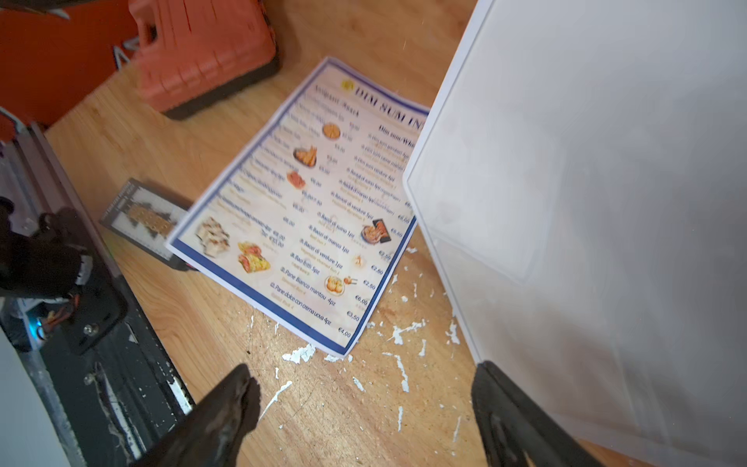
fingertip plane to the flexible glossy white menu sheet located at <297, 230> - 8.7 inches
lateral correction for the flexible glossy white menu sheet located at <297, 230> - left
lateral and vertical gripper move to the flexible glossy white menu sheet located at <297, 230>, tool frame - 3.4 inches to the left; 2.3 inches down
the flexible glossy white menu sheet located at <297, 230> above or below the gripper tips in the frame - above
